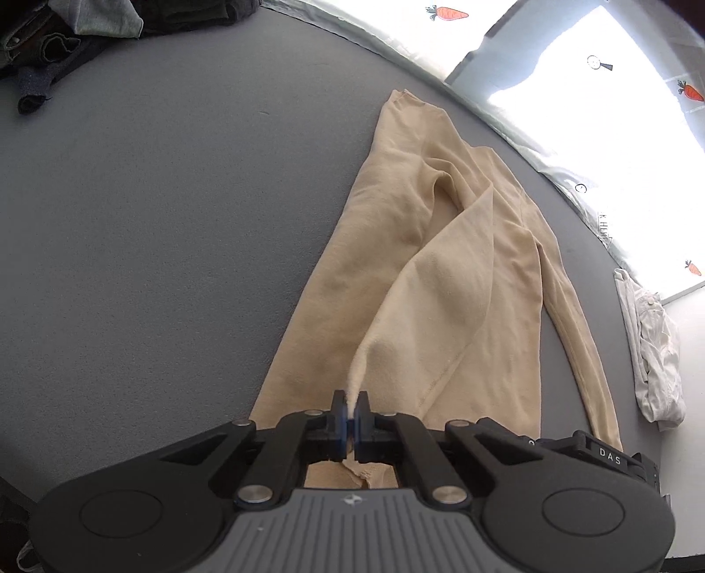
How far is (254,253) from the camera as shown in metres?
0.234

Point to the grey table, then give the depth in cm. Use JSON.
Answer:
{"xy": [154, 220], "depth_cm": 20.7}

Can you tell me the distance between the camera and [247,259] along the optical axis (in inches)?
9.05

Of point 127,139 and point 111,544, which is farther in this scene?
point 127,139

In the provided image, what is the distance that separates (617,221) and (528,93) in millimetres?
380

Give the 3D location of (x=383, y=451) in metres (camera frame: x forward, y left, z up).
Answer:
(0.097, -0.010, -0.040)

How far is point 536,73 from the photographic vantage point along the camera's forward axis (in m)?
0.382

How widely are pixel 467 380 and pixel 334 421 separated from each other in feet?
0.658

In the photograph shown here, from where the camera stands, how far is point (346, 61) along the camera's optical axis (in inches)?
15.62

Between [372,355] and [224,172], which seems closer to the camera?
[372,355]

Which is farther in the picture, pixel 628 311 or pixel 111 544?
pixel 628 311

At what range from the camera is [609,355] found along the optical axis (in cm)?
44.3

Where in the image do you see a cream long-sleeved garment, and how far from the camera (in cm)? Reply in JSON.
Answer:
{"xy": [396, 246], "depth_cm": 27.2}

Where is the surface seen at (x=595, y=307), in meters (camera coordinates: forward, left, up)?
(0.463, -0.429, 0.025)

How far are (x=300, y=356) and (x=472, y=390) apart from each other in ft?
0.518

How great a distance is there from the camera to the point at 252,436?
0.090m

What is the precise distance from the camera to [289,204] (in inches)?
10.26

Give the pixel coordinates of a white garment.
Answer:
(651, 352)

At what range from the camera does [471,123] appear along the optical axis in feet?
1.579

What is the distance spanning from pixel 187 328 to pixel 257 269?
0.066 m
